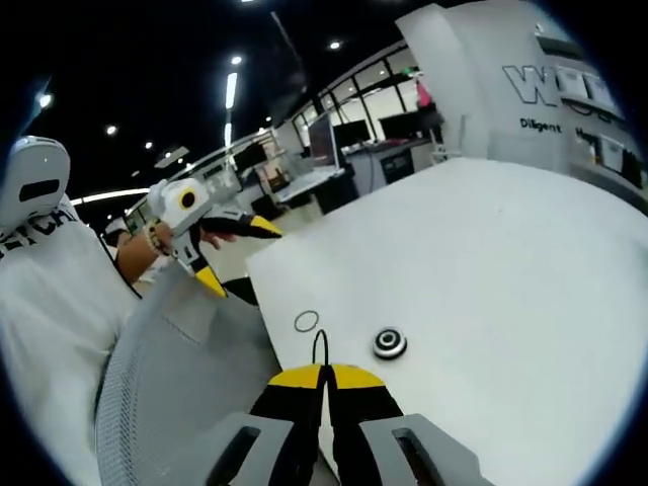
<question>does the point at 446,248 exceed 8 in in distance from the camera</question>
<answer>yep</answer>
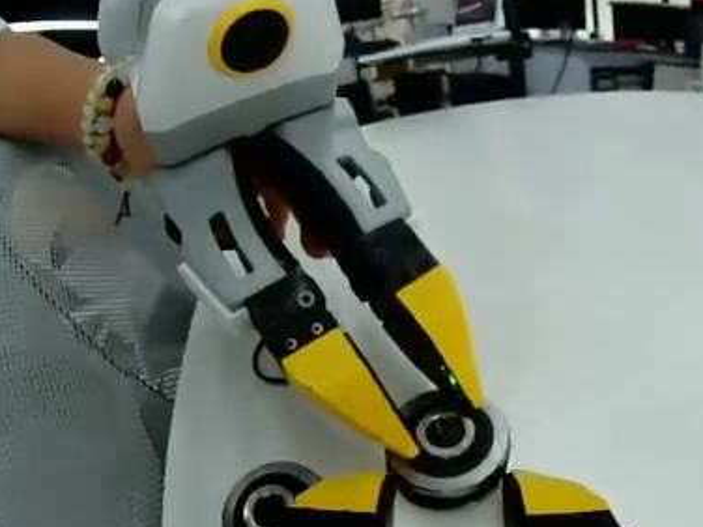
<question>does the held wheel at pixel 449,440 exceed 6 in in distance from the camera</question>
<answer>nope</answer>
